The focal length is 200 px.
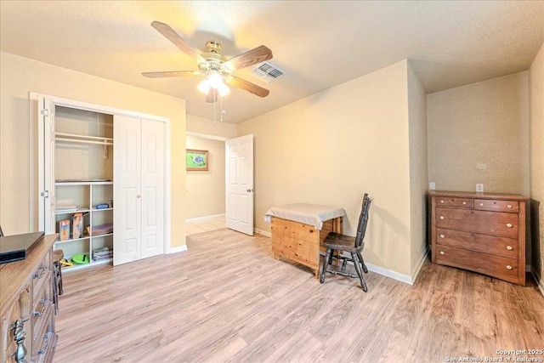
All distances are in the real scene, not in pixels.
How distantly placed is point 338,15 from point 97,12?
194cm

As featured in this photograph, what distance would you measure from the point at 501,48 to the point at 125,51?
12.6 ft

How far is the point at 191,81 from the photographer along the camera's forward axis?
9.05ft

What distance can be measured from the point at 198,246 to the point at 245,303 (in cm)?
190

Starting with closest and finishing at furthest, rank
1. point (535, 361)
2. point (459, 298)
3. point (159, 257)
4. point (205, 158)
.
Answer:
1. point (535, 361)
2. point (459, 298)
3. point (159, 257)
4. point (205, 158)

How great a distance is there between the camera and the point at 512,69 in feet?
7.99

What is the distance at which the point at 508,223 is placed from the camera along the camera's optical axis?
2.25 m

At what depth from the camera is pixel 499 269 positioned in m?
2.29

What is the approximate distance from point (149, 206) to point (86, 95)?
1.64 metres

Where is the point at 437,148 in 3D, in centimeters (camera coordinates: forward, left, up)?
(317, -259, 52)

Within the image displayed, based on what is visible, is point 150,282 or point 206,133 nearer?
point 150,282

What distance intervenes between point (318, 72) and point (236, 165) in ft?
8.64

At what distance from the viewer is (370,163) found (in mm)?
2627

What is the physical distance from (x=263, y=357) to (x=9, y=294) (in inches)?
53.8

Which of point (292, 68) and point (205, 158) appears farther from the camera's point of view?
point (205, 158)

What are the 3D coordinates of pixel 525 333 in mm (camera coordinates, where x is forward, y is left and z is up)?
(1533, -1923, -1153)

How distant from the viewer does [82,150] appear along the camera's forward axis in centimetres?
293

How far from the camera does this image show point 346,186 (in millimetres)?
2873

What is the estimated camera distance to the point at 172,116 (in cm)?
330

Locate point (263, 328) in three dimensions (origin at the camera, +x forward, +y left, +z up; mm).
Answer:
(1649, 66, -1199)

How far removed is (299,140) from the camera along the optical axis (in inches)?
139

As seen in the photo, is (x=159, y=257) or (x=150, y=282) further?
(x=159, y=257)

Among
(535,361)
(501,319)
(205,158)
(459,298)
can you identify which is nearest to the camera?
(535,361)
